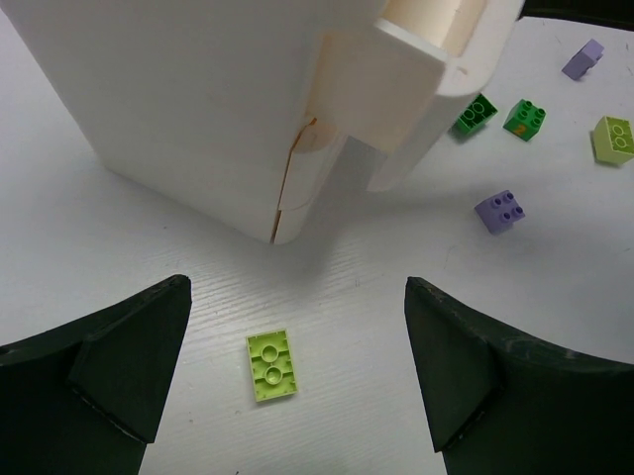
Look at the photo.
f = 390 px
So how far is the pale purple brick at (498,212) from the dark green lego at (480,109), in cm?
11.9 cm
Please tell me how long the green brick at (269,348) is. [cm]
4.7 cm
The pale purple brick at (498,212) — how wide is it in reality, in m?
0.036 m
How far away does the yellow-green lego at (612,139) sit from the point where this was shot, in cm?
43.5 cm
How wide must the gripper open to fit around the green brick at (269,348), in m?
0.031 m
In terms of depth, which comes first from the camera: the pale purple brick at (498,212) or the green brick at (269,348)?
The green brick
